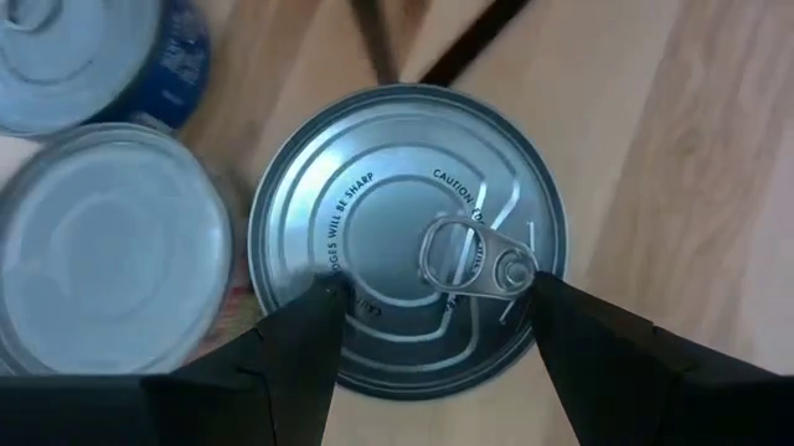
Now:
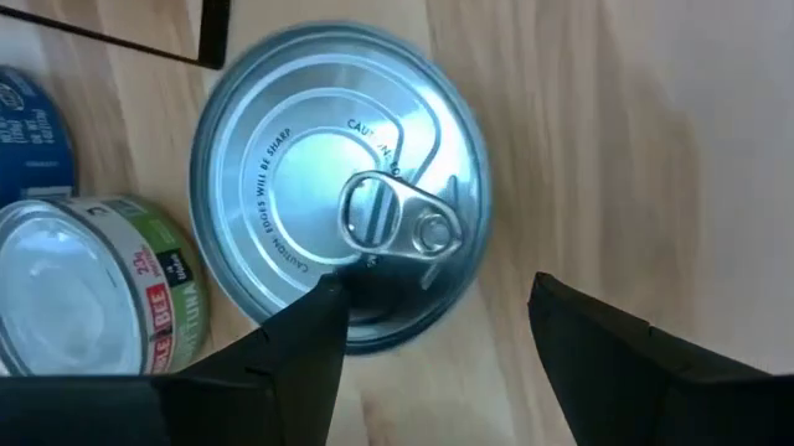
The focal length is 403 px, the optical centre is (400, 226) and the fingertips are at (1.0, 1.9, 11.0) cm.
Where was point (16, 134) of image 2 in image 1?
[175, 62]
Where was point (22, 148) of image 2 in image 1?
[170, 76]
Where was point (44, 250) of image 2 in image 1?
[145, 189]
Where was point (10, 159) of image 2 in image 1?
[155, 81]
